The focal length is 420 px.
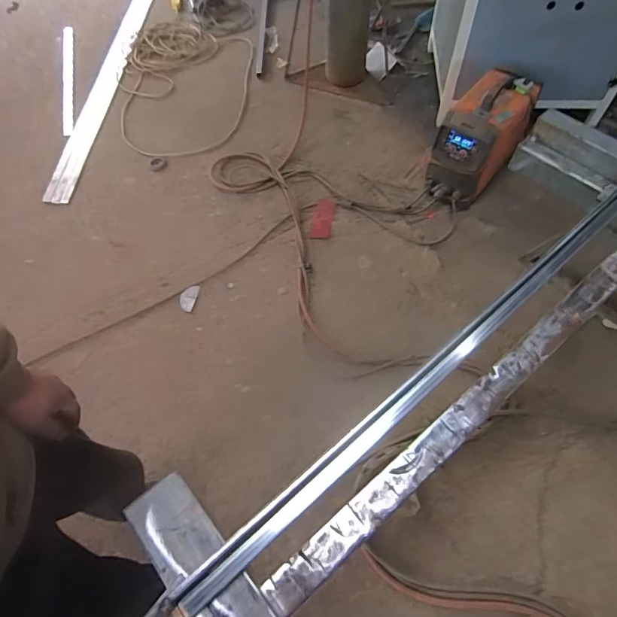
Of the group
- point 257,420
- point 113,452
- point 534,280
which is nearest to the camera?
point 534,280

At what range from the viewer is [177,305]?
62.69 inches

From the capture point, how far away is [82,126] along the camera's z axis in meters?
2.178

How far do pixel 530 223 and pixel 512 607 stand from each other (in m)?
1.355

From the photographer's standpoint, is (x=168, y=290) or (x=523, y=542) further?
(x=168, y=290)

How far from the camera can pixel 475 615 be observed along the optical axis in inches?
42.49

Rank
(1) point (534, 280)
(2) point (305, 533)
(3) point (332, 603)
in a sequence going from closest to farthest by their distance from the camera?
(2) point (305, 533) → (1) point (534, 280) → (3) point (332, 603)

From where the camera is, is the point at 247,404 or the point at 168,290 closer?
the point at 247,404

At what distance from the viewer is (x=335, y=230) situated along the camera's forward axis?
1.748 m

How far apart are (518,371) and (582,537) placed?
85.2 centimetres

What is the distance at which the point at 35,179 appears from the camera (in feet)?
6.761

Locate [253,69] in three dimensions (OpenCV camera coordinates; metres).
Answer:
(-0.301, -1.317, 2.315)

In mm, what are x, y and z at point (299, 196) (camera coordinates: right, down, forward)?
(-43, -506, 1901)

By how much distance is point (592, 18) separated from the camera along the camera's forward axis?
1.697 meters

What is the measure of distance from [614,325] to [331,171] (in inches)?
50.69

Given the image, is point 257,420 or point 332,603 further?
point 257,420

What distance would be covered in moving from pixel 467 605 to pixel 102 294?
1584 mm

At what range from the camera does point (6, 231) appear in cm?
187.3

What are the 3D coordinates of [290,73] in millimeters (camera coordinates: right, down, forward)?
(-105, -1344, 2401)

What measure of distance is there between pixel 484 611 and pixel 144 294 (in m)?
1.477

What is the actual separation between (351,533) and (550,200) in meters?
1.688

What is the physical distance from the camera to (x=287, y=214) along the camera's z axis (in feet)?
5.918

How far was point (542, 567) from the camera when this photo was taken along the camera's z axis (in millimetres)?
1142
